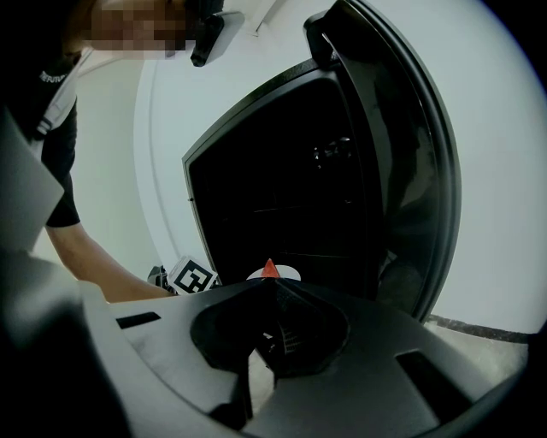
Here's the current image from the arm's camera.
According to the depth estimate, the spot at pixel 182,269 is 7.5 inches from the camera.
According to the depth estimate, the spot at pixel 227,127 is 6.6 inches from the camera.
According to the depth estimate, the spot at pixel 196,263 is 8.2 inches from the camera.
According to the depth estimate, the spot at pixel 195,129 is 21.4 inches from the camera.
